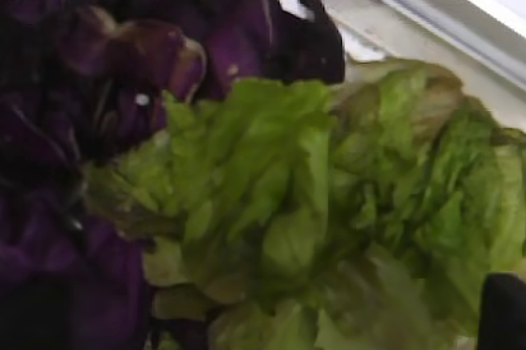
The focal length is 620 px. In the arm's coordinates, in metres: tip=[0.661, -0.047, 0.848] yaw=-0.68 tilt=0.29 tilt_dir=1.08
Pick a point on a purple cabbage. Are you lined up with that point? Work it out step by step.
Purple cabbage: at (31, 55)
Going straight down, the gripper lands at: (281, 279)
Offset right in the picture ~ -0.063 m
Offset up in the picture ~ 0.053 m
Picture right, in the arm's axes = (cos(yaw), sin(yaw)) = (cos(-0.68), sin(-0.68)) = (0.778, -0.629)
Picture up, in the arm's axes = (-sin(yaw), cos(yaw)) = (0.629, 0.778)
Move = offset right * picture right + offset up * picture up = -0.063 * (0.778, -0.629) + 0.053 * (0.629, 0.778) = (-0.016, 0.081) m
Target = tip + move = (0.661, -0.047) + (-0.016, 0.081) = (0.645, 0.034) m
Distance to move = sqrt((-0.016)**2 + 0.081**2) = 0.083 m
Lined up (within 0.02 m)? 0.083 >= 0.02, so no
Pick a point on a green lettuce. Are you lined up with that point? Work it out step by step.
Green lettuce: at (294, 207)
Going straight down, the gripper lands at: (281, 279)
Offset right in the picture ~ 0.003 m
Offset up in the picture ~ 0.018 m
Picture right, in the arm's axes = (cos(yaw), sin(yaw)) = (cos(-0.68), sin(-0.68)) = (0.778, -0.629)
Picture up, in the arm's axes = (-sin(yaw), cos(yaw)) = (0.629, 0.778)
Move = offset right * picture right + offset up * picture up = 0.003 * (0.778, -0.629) + 0.018 * (0.629, 0.778) = (0.014, 0.012) m
Target = tip + move = (0.661, -0.047) + (0.014, 0.012) = (0.675, -0.035) m
Distance to move = sqrt(0.014**2 + 0.012**2) = 0.018 m
Lined up (within 0.02 m)? 0.018 < 0.02, so yes
